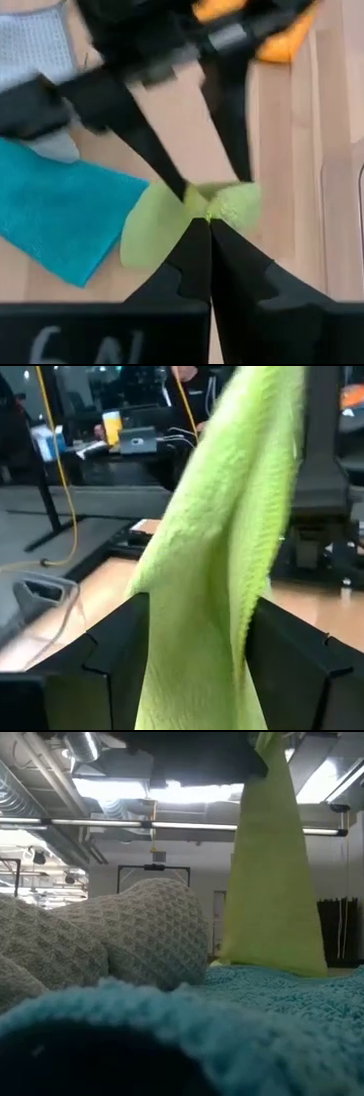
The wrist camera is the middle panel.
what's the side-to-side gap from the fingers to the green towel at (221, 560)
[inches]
Right by 0.3 inches.
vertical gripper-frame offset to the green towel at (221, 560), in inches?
Up by 0.7 inches.
